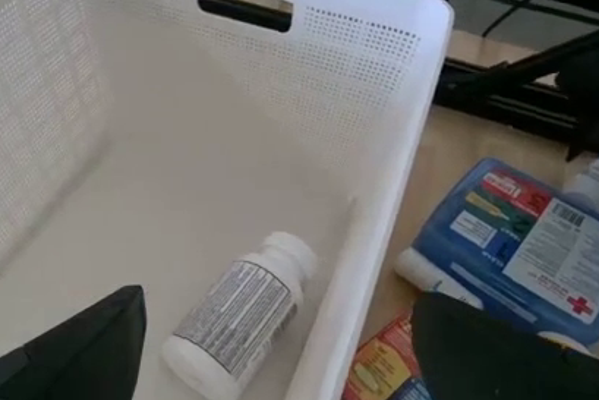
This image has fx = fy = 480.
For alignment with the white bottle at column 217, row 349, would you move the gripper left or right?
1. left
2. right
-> 1.
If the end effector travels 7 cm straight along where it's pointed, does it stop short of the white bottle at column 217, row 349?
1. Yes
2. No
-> 1.
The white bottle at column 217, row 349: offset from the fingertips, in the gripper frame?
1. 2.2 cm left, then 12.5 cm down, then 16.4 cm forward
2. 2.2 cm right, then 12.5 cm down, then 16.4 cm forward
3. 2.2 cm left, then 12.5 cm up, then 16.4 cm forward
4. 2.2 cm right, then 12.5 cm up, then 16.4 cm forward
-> 1.
